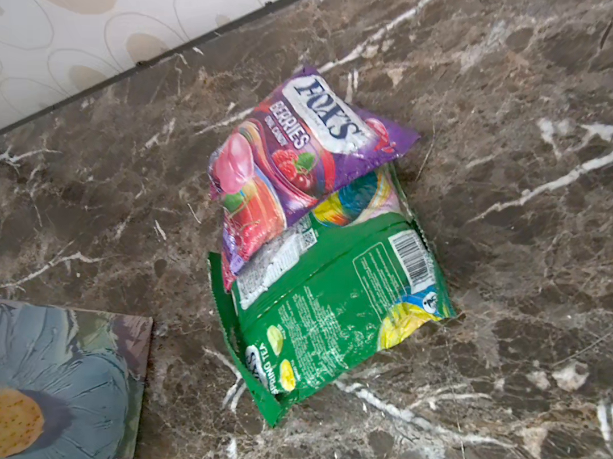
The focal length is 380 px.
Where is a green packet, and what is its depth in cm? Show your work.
Position in the image: (341, 287)
Opposite edges: (228, 347), (426, 245)
Size in the image = sqrt((426 - 228)^2 + (347 - 245)^2) = 223 px
True size: about 14.4 cm
Distance from the camera = focal length * true size / size in the image = 380 * 14.4 / 223 = 24.5 cm
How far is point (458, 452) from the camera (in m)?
0.211
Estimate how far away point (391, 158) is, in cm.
24.3
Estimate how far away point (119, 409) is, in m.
0.287
